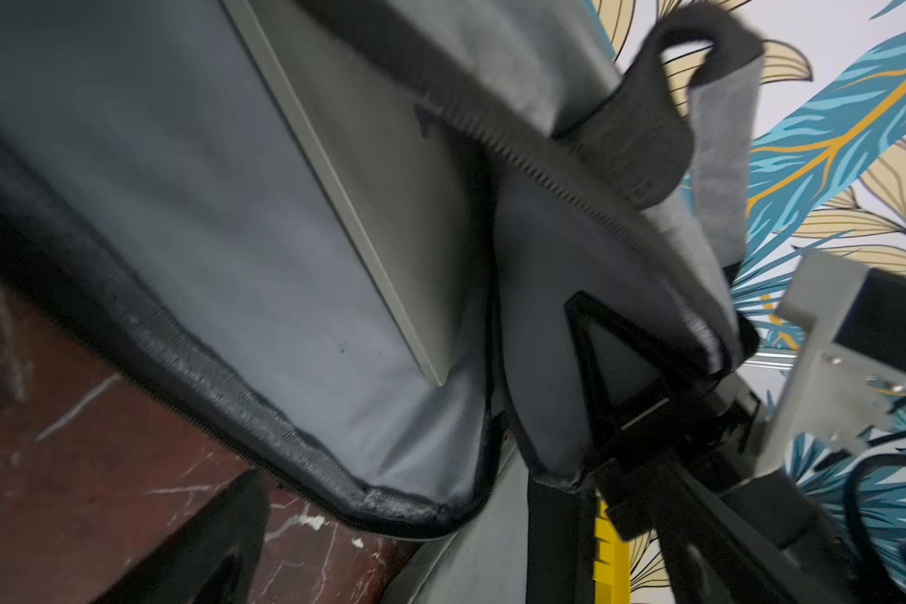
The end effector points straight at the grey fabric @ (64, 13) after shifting 10.2 cm to the left and 9.6 cm up.
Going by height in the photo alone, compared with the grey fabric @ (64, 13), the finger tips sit lower.
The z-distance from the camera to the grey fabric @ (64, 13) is 10.0 cm.
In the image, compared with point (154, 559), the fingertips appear higher.
